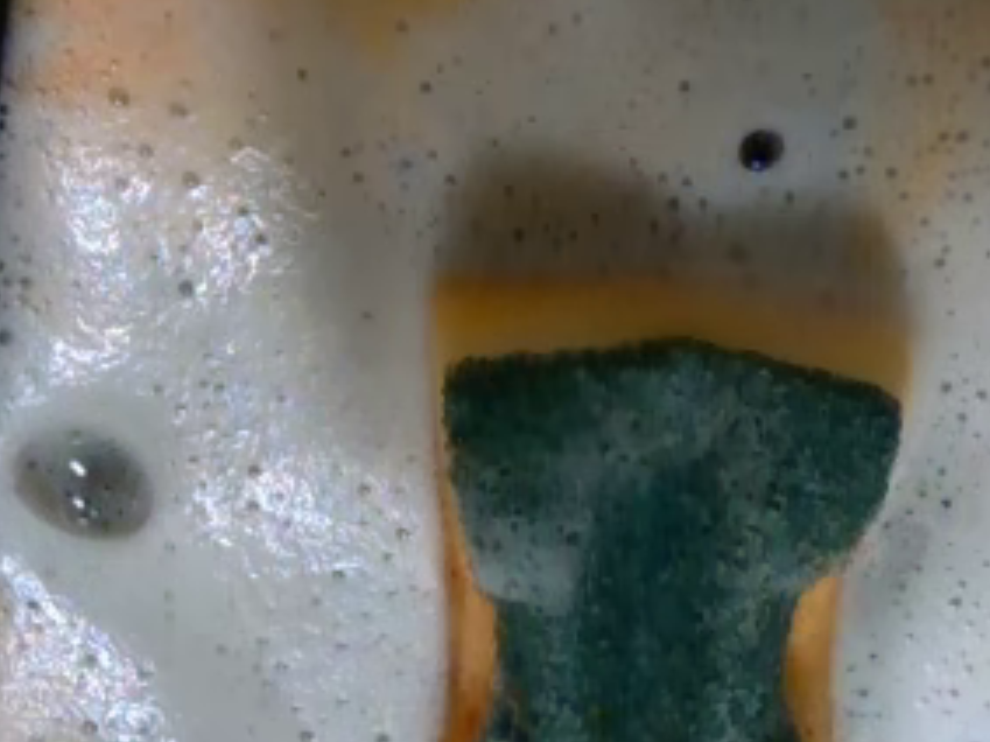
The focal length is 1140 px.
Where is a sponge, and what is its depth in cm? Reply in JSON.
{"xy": [655, 666], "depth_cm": 13.3}
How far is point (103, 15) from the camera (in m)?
0.126
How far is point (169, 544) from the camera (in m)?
0.149
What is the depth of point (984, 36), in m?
0.130
